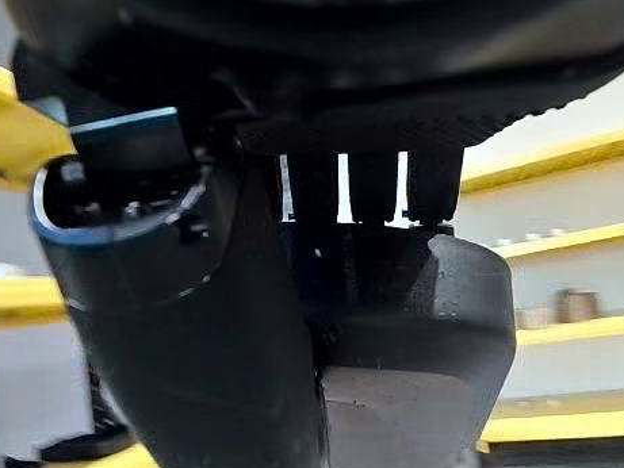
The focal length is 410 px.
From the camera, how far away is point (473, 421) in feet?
0.301

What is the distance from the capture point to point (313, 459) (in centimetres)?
8.2

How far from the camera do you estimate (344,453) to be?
0.092m

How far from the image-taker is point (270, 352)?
0.069 metres

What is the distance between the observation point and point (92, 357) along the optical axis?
0.228ft

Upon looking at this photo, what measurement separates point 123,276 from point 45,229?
0.012m

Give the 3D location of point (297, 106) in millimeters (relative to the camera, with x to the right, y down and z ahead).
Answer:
(-2, -17, 54)

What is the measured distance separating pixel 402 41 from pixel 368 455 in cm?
8.7

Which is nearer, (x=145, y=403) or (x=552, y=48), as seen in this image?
(x=552, y=48)

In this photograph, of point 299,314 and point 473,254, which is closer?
point 299,314

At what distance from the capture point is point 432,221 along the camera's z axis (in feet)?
0.400

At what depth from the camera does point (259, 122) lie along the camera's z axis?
0.062m

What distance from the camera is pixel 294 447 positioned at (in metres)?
0.078

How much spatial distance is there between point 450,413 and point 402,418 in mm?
11

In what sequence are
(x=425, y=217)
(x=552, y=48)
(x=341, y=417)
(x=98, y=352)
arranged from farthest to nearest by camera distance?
(x=425, y=217)
(x=341, y=417)
(x=98, y=352)
(x=552, y=48)

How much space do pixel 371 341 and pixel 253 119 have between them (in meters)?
0.049

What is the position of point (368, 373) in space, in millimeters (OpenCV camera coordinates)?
(12, 30, 84)

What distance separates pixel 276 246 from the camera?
68 millimetres

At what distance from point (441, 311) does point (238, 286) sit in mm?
45

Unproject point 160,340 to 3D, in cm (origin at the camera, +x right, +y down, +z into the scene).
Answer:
(-2.4, 1.7, 6.6)

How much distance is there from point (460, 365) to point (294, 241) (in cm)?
5.2

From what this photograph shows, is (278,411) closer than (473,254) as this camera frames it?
Yes

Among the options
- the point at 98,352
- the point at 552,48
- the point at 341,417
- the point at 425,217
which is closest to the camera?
the point at 552,48
